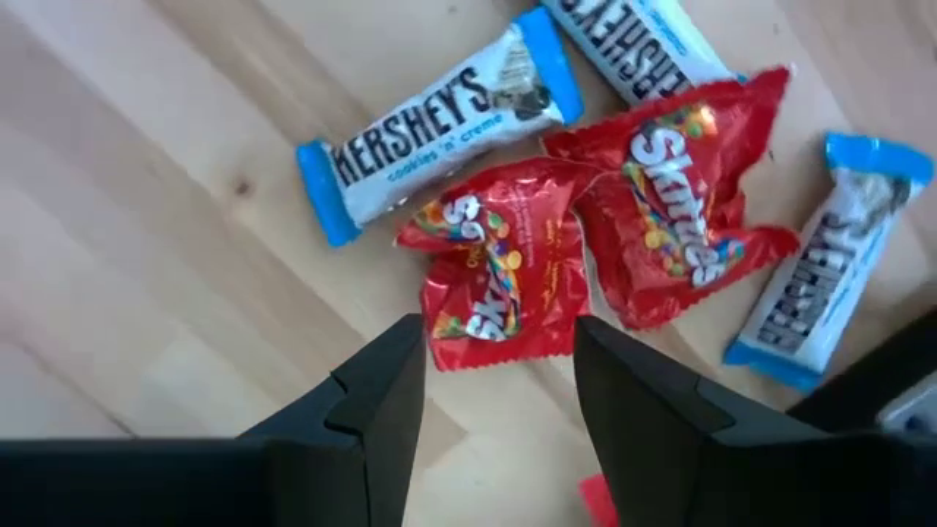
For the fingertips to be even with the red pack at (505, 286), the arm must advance 38 millimetres.
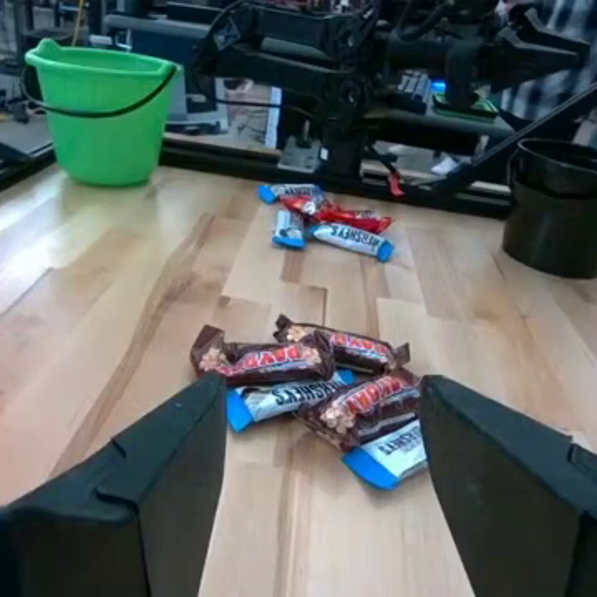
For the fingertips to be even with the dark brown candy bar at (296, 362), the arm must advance 216 millimetres.
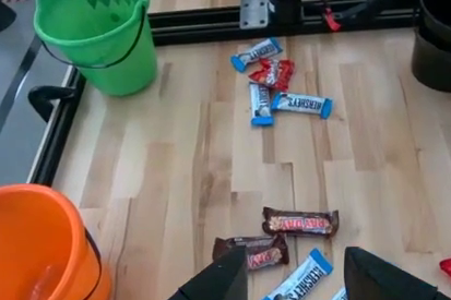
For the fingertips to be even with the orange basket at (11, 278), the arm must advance 260 millimetres.
